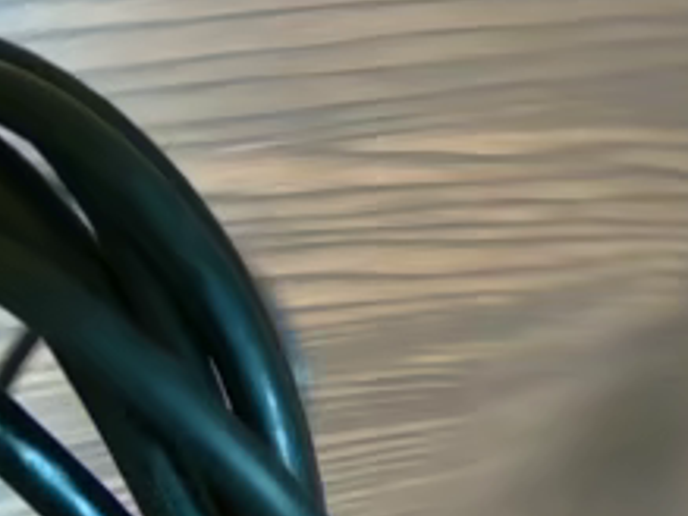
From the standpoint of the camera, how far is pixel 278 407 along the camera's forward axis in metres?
0.09

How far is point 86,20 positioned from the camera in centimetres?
23.3

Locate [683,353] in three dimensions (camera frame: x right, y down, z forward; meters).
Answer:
(0.128, 0.037, 0.395)

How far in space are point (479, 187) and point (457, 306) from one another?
0.04 m

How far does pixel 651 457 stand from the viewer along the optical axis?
401 mm

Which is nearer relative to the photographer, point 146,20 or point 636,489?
point 146,20

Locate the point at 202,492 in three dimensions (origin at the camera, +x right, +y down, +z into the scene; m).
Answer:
(-0.012, 0.020, 0.084)

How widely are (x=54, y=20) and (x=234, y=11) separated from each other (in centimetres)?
4.5

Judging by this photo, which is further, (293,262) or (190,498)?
(293,262)

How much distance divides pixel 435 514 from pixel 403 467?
1.02 inches

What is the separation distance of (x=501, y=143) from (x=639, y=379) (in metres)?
0.12

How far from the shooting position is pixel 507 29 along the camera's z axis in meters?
0.30

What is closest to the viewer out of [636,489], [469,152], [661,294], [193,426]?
[193,426]

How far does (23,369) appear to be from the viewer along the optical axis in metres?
0.24

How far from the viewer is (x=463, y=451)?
1.114 feet

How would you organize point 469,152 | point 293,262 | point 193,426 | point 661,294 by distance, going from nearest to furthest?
point 193,426
point 293,262
point 469,152
point 661,294

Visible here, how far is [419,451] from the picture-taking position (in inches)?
12.92

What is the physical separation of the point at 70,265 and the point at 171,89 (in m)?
0.17

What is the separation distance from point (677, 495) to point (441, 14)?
235 mm

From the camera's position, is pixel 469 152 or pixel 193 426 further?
pixel 469 152

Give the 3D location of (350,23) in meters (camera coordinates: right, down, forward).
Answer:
(0.001, -0.060, 0.273)

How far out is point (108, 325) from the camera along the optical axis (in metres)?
0.08

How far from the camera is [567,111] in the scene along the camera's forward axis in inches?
12.83
